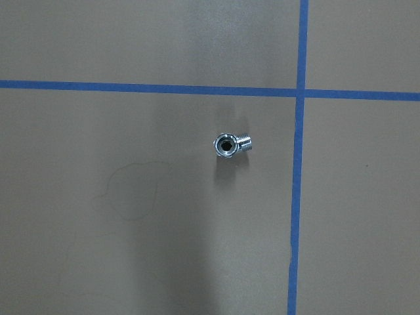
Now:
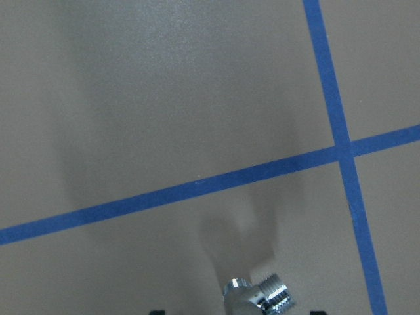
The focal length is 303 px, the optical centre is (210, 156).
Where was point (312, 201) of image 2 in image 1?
[276, 114]
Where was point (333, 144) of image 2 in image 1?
[295, 88]
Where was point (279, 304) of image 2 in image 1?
[245, 144]
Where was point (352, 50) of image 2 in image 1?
[318, 43]
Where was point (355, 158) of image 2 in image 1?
[305, 98]
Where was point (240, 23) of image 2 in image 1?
[265, 15]
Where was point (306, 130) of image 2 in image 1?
[283, 77]
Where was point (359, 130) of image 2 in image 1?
[311, 84]
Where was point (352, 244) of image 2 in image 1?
[291, 142]
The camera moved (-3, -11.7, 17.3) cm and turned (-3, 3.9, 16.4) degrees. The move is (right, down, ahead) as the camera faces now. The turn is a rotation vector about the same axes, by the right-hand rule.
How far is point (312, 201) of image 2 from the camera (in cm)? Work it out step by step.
Same point in image 1: (276, 114)
Lens distortion: small
Without the rotation = (276, 114) rotated by (3, -3.9, -16.4) degrees = (239, 84)
Shift in y = 84 - 201 = -117 px
Pixels from centre = 84 - 156 = -72 px
Depth = (focal length * move down - pixels from centre * move ahead) / shift = (303 * (-11.7) - (-72) * 17.3) / (-117) = (-3545.1 - (-1245.6)) / (-117) = -2299.5 / (-117) = 19.7 cm
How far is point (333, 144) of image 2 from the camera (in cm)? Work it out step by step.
Same point in image 1: (295, 88)
Lens distortion: small
Without the rotation = (295, 88) rotated by (3, -3.9, -16.4) degrees = (250, 54)
Shift in y = 54 - 144 = -90 px
Pixels from centre = 54 - 156 = -102 px
Depth = (focal length * move down - pixels from centre * move ahead) / shift = (303 * (-11.7) - (-102) * 17.3) / (-90) = (-3545.1 - (-1764.6)) / (-90) = -1780.5 / (-90) = 19.8 cm
